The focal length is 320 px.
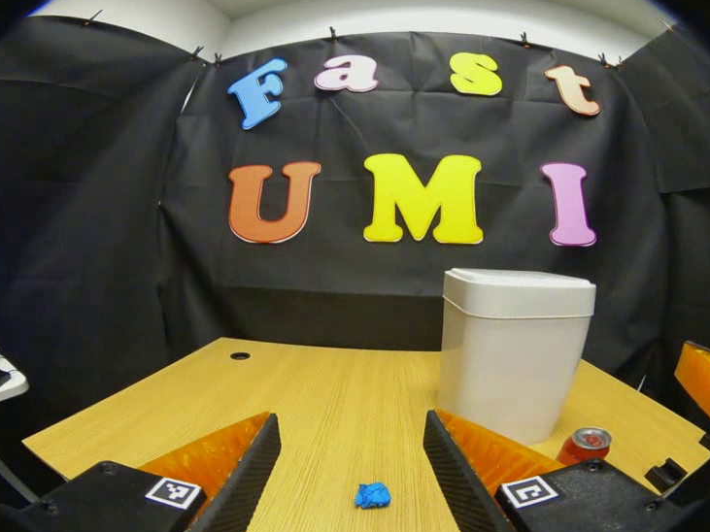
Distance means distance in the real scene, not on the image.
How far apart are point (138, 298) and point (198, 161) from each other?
20.90 inches

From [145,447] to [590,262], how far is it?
110.7cm

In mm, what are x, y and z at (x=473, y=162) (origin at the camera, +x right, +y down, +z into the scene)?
(335, -341, 797)

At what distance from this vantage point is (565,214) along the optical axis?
28.49 inches

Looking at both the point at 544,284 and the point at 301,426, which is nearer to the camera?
the point at 544,284

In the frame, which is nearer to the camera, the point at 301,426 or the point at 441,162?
the point at 301,426

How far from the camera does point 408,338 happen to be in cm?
77.6

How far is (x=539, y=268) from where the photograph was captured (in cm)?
73.9

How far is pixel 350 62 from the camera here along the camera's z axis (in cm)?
85.3

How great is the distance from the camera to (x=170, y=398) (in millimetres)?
425

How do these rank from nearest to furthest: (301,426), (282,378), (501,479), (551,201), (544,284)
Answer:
(501,479) < (544,284) < (301,426) < (282,378) < (551,201)

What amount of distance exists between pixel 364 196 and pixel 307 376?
1.807 feet

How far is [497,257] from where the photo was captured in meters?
0.765

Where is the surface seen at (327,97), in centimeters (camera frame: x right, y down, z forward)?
(-9.0, -63.9, 88.8)

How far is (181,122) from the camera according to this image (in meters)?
0.880

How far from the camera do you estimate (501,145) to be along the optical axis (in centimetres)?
78.3

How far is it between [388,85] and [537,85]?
522 mm

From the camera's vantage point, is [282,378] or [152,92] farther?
[152,92]

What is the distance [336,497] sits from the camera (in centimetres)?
24.8

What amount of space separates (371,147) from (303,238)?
36.2cm

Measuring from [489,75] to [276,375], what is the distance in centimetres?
117.2

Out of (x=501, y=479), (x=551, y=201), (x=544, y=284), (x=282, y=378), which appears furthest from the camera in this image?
(x=551, y=201)

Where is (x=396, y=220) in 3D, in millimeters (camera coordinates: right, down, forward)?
(111, -139, 819)
